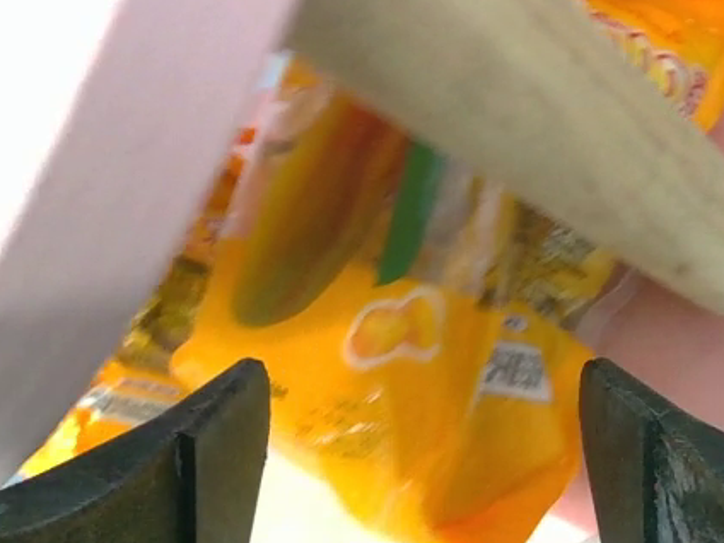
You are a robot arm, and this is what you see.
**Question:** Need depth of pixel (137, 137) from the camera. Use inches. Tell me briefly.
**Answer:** The camera sees pixel (137, 137) at a depth of 2.7 inches.

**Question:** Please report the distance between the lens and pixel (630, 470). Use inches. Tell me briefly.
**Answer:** Pixel (630, 470) appears at a camera distance of 4.2 inches.

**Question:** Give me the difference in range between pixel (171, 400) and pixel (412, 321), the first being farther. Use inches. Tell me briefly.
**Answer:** Measured from the camera, pixel (171, 400) sits behind pixel (412, 321) by 5.2 inches.

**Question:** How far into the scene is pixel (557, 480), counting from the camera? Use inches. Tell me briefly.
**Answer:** Seen from the camera, pixel (557, 480) lies at a depth of 7.0 inches.

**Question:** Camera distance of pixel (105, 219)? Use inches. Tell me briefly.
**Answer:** Pixel (105, 219) is at a depth of 2.7 inches.

